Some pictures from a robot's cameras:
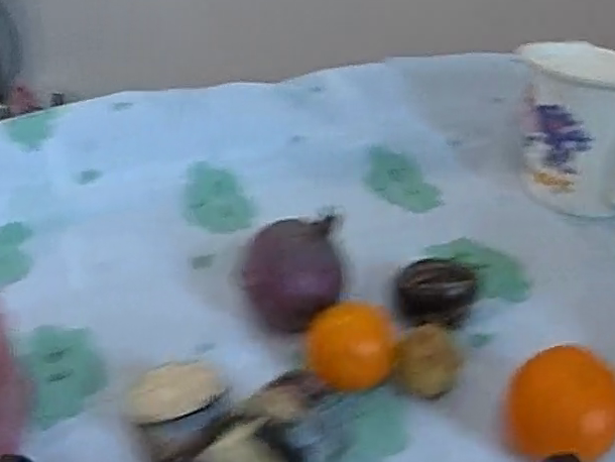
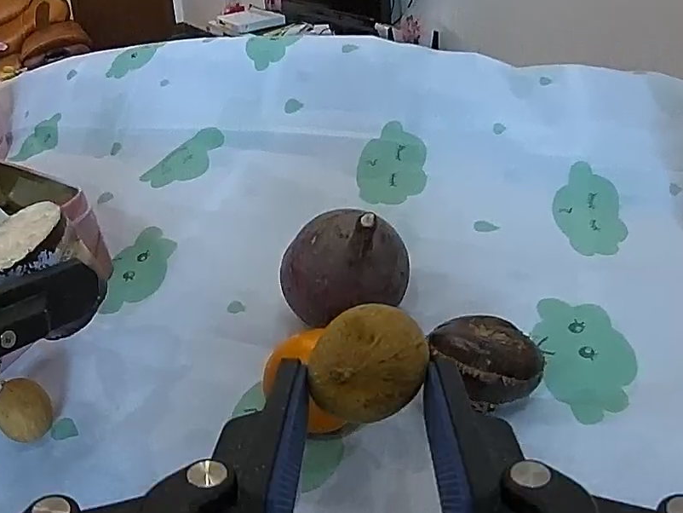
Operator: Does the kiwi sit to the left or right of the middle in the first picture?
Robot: right
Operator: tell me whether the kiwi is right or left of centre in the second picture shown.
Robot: left
